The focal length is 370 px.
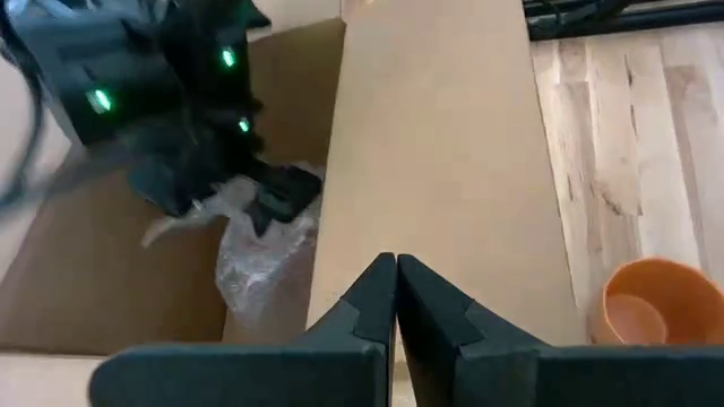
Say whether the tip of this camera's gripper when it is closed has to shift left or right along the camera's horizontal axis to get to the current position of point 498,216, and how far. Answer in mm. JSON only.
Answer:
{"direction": "right", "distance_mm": 53}

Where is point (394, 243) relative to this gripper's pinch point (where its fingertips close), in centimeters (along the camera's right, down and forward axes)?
(0.5, -0.1, 7.7)

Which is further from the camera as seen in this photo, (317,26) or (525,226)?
(317,26)

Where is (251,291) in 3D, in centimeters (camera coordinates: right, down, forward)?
(-11.8, 8.8, 38.2)

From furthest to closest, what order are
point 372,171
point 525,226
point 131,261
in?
point 131,261, point 372,171, point 525,226

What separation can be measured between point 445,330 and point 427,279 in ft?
0.076

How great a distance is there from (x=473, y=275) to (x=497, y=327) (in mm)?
105

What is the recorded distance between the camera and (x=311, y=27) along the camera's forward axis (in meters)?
0.300

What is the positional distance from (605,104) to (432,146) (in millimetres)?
420

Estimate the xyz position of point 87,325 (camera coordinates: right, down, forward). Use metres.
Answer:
(-0.248, 0.106, 0.324)

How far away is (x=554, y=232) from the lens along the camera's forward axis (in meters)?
0.161

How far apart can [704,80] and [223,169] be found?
590mm

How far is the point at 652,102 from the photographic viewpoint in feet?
1.553

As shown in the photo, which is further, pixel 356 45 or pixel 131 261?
pixel 131 261

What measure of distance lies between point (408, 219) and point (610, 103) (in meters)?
0.455

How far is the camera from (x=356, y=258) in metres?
0.190

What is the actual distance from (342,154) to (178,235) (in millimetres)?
296

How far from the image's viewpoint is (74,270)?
0.323 meters

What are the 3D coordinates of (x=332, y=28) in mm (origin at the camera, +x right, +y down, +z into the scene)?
(-27, -146, 299)

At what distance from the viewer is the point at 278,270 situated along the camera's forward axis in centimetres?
37.5

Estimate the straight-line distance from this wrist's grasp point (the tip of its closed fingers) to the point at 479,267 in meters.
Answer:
0.070

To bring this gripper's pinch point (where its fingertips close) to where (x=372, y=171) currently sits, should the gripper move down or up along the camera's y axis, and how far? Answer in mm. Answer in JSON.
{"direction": "up", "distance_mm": 40}

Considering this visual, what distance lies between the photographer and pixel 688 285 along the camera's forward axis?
320 millimetres

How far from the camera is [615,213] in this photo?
428mm

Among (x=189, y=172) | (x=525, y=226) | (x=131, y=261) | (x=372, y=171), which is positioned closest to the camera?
(x=525, y=226)

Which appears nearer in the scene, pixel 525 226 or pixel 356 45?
pixel 525 226

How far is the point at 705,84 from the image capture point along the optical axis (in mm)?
463
